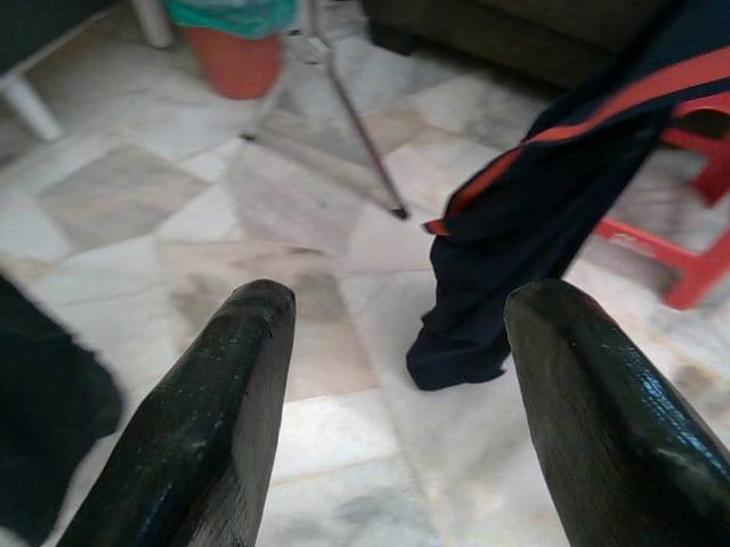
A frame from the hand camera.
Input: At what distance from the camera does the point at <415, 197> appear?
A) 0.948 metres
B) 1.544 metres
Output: A)
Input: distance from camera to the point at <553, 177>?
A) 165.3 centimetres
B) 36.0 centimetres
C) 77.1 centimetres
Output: B)
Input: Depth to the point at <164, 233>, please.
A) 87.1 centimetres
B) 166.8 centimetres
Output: A)
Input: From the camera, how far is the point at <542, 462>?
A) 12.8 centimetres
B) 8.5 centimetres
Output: B)
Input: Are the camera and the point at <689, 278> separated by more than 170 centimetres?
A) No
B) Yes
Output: A)
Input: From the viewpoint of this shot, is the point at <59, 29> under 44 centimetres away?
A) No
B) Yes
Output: A)
